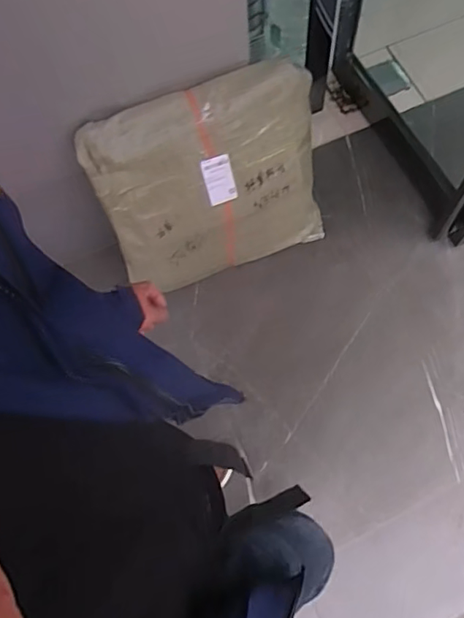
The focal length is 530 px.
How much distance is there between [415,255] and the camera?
1.66 meters

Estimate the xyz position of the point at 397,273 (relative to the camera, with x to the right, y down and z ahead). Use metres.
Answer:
(0.528, -0.114, 1.657)

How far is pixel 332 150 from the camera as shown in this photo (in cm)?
182.7

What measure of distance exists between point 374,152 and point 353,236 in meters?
0.34

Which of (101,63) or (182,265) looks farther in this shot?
(182,265)

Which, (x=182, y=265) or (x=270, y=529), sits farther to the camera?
(x=182, y=265)

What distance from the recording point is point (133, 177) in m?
1.32

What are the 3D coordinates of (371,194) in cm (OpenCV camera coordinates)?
(47.8, -39.1, 177.0)

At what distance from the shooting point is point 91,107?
1.29 m

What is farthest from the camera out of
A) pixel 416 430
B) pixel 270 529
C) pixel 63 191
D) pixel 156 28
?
pixel 416 430

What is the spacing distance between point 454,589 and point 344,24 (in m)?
1.83

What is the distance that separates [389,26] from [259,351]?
4.100ft

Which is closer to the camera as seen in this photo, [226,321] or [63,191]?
[63,191]

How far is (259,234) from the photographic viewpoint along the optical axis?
1552 mm

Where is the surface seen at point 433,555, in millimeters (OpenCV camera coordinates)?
(575, 698, 1530)

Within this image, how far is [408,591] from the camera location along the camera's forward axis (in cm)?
150.0

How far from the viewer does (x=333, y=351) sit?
1.59 meters

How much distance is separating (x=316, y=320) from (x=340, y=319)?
7.5cm

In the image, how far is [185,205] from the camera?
4.564 feet

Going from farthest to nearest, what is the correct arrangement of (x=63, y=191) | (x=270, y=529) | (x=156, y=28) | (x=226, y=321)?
1. (x=226, y=321)
2. (x=63, y=191)
3. (x=156, y=28)
4. (x=270, y=529)

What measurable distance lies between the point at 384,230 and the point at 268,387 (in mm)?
641

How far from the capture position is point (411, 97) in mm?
1892

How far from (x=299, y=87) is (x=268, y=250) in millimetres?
514
